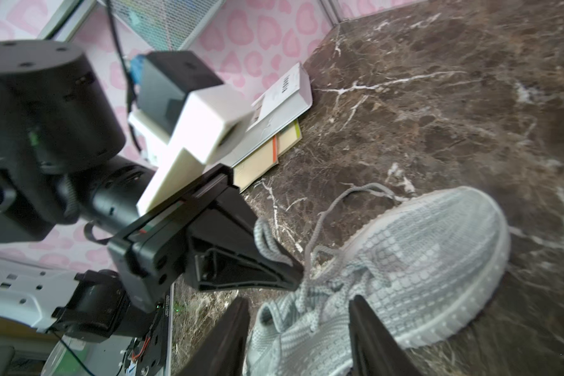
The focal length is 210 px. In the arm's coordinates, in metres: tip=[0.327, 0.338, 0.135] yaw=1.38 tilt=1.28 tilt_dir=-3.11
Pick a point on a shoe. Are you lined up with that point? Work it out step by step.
Shoe: at (423, 261)
Spot straight below the gripper: (390, 348)
Offset right in the image ≈ 0.048 m
Offset up in the image ≈ 0.040 m
Image right, in the arm's axes = (cos(yaw), sin(yaw)) = (cos(1.38), sin(1.38)) = (0.190, 0.982)
Image up, in the arm's axes = (-sin(yaw), cos(yaw)) = (-0.982, 0.190)
Move = offset right · image right + offset up · image up = 0.048 · (0.190, 0.982) + 0.040 · (-0.982, 0.190) = (-0.030, 0.055) m
Goal = tip + move = (0.327, 0.338) + (-0.030, 0.055) = (0.297, 0.393) m
Length of the move = √((-0.030)² + 0.055²) = 0.063 m
Lined up (within 0.02 m)? 0.063 ≥ 0.02, so no
